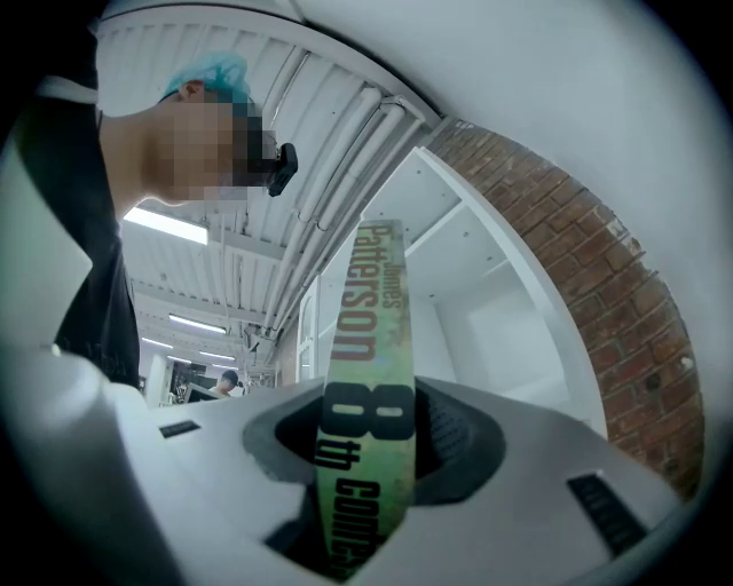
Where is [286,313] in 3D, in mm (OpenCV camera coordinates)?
(-1223, 324, 2374)

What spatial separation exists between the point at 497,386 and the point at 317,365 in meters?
0.59

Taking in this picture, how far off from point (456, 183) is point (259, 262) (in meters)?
2.40

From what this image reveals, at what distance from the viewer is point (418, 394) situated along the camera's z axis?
8.2 centimetres

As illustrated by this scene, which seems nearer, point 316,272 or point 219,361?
point 316,272

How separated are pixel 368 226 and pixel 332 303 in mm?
710

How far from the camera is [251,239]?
1667 mm

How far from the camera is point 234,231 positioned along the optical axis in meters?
1.57

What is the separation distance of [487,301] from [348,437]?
464 mm

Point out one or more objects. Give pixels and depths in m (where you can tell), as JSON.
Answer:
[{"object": "paperback book", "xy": [370, 342], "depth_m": 0.092}, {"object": "brick wall", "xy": [601, 269]}]

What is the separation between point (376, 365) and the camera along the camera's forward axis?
8.5 cm

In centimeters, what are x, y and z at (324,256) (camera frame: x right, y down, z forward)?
(-43.1, -32.0, 158.0)

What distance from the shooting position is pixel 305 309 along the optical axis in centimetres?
93.5

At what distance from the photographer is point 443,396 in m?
0.07

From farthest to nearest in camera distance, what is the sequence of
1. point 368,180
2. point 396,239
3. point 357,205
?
point 357,205
point 368,180
point 396,239

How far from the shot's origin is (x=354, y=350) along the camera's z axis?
90mm

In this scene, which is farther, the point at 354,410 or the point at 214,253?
the point at 214,253

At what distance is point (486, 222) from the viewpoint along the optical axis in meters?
0.21
